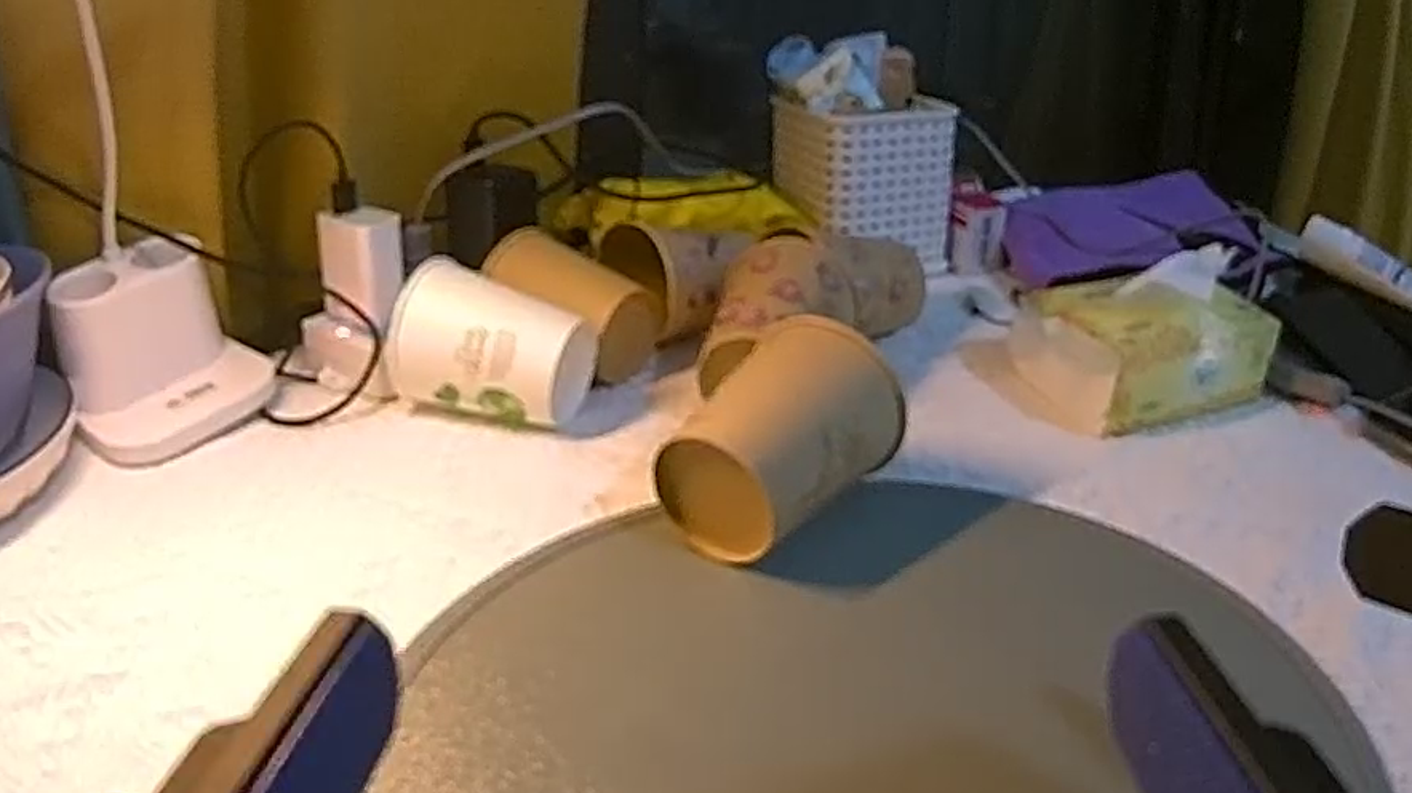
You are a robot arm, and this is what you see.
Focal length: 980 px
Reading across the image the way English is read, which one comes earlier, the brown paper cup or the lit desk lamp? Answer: the lit desk lamp
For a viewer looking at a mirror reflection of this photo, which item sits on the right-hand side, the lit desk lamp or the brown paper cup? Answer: the lit desk lamp
